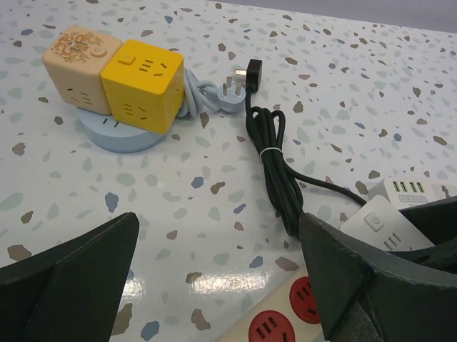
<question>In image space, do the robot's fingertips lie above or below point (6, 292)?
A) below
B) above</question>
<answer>B</answer>
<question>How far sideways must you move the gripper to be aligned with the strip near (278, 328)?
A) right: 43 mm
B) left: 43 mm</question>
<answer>A</answer>
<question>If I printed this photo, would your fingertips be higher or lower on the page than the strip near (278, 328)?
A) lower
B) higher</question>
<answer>B</answer>
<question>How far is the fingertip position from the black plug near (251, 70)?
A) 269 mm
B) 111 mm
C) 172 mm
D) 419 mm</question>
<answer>A</answer>
